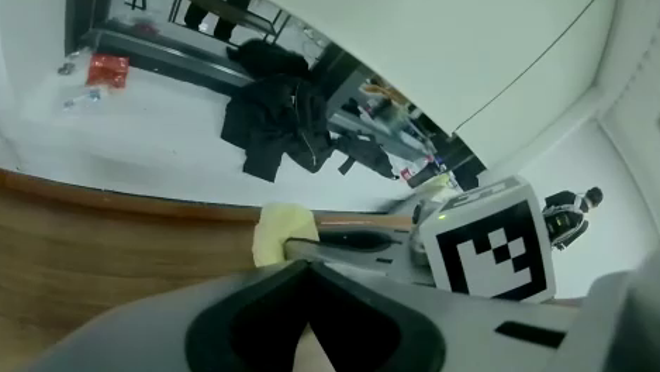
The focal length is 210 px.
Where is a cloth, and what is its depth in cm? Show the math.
Pixel: (282, 228)
Opposite edges: (254, 235), (318, 235)
Span in pixels = 318 − 254 = 64 px
True span ≈ 5.9 cm
Depth = focal length × true span ÷ span in pixels = 210 × 5.9 ÷ 64 = 19.4 cm
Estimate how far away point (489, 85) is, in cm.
84.8
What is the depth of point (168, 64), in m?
0.575
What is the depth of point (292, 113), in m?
0.680
